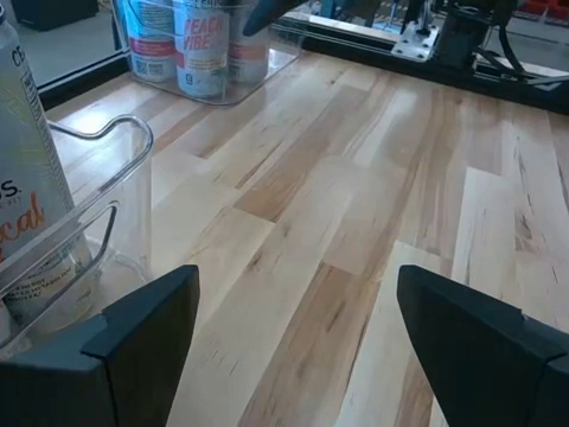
farther one between the spot at pixel column 20, row 119 and the spot at pixel column 538, row 178: spot at pixel column 538, row 178
camera-to-spot at pixel column 562, row 352 distance (cm): 6
depth to the spot at pixel column 2, row 46 (cm): 13
the spot at pixel column 438, row 409 z distance from camera (cm): 21
depth reading for the spot at pixel column 53, row 269 (cm): 18
lens-to-spot at pixel column 179, row 169 distance (cm): 34
dist the spot at pixel column 562, row 352 to the spot at pixel column 53, row 269 (cm): 20
